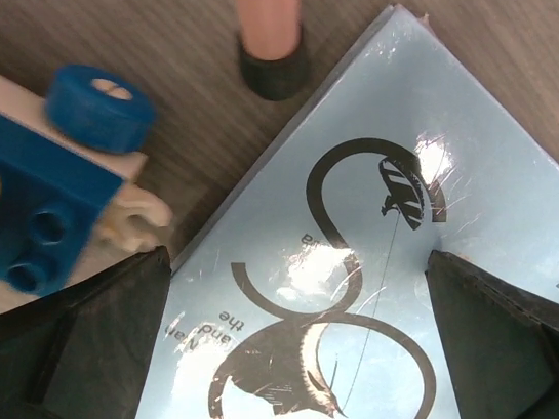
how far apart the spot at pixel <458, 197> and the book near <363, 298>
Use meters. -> Roughly 0.048 meters in a straight line.
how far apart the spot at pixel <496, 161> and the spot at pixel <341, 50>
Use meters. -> Roughly 0.060 meters in a straight line.
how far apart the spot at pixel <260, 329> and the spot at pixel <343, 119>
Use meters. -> Roughly 0.080 meters in a straight line.
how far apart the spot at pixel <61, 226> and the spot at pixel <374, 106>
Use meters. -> Roughly 0.091 meters in a straight line.
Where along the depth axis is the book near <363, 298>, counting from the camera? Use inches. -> I'd say 6.1 inches.
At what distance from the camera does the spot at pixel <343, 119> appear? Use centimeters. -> Roughly 13.1 centimeters.
